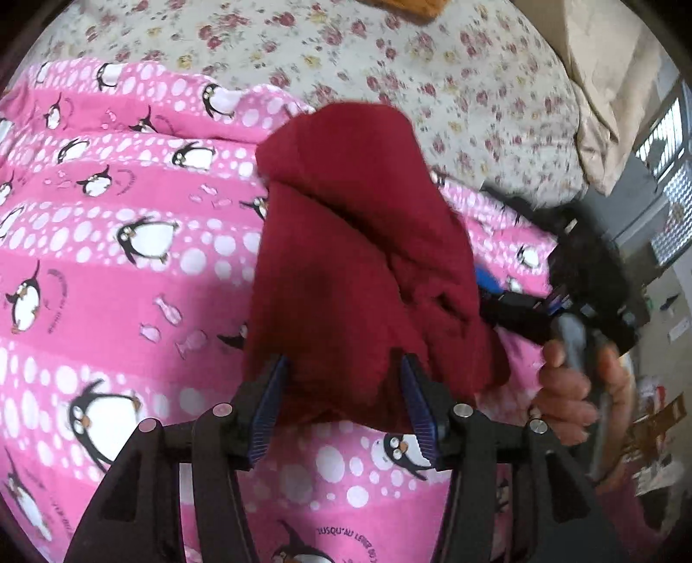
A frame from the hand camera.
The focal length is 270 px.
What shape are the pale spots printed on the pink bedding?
Round dots
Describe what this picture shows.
A folded dark red cloth lies on pink penguin-print bedding in front of a gripper's two jaws, with a floral fabric behind it and a hand holding a black and grey device on the right.
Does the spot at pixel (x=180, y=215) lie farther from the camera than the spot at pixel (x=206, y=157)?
no
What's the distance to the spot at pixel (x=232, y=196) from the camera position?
about 22.6cm
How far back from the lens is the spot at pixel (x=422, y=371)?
about 10.0cm
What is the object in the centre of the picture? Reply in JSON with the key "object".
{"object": "folded dark red cloth"}
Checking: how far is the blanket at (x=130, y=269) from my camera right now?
about 13.6cm
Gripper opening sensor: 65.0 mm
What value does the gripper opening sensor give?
The gripper opening sensor reads 65.0 mm.
